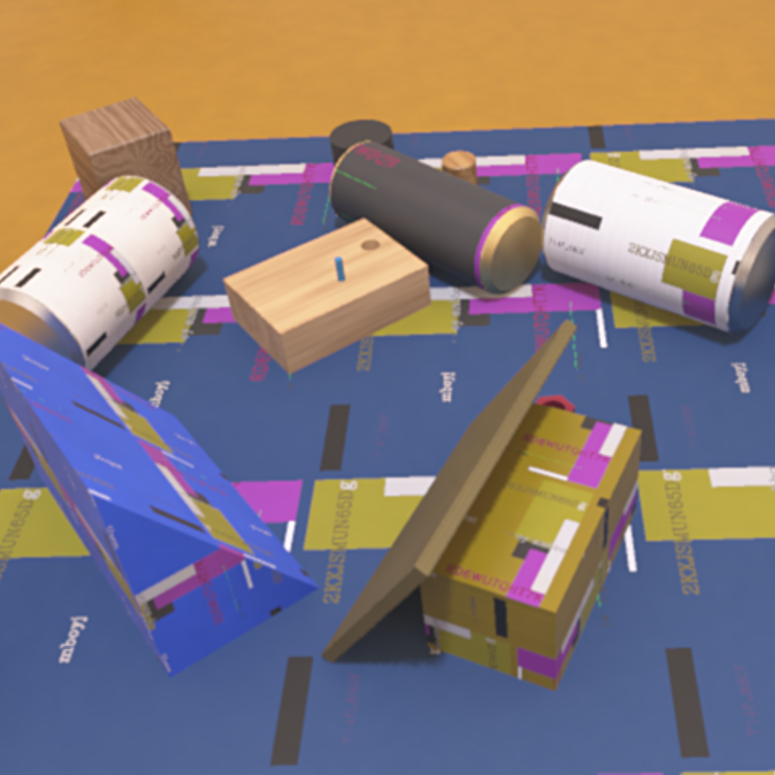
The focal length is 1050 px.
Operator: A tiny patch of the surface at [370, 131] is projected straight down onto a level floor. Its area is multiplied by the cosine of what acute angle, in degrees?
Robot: 0
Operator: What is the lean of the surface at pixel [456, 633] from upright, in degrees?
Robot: 0
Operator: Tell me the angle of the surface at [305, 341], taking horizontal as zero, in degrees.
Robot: 90
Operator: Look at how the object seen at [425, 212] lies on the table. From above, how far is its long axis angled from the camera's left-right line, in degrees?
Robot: 46
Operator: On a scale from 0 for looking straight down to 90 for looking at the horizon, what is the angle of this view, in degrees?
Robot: 49
